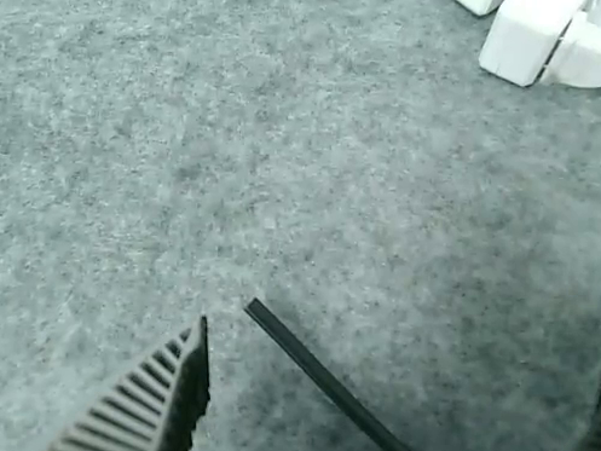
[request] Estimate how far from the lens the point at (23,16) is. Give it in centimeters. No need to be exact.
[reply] 17cm
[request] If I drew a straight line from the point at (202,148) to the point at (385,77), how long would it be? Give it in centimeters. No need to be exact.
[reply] 6cm
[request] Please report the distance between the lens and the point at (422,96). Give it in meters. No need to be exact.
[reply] 0.17m
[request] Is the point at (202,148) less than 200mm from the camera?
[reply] yes
